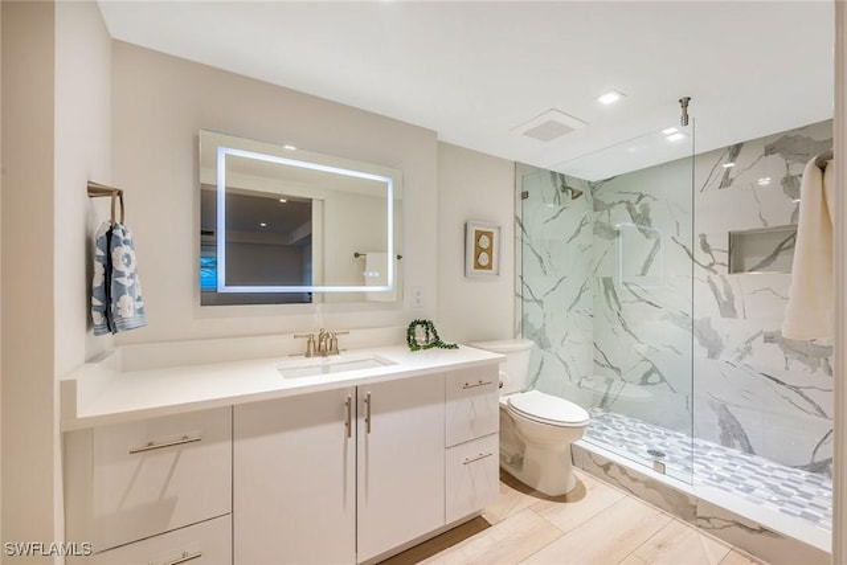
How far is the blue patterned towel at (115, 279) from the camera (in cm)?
114.3
